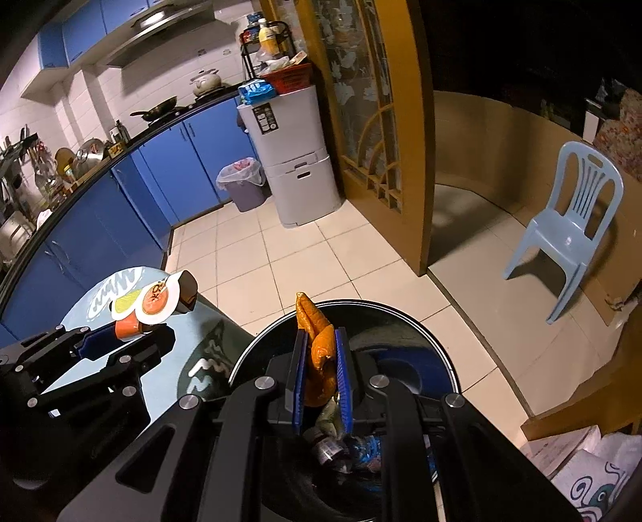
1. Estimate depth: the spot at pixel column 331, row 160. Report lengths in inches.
48.6
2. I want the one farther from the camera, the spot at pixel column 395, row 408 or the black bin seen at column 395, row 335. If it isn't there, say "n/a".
black bin seen at column 395, row 335
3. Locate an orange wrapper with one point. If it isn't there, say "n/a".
column 319, row 353
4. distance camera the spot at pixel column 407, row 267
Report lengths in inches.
38.0
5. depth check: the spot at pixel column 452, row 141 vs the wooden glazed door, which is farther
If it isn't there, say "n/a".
spot at pixel column 452, row 141
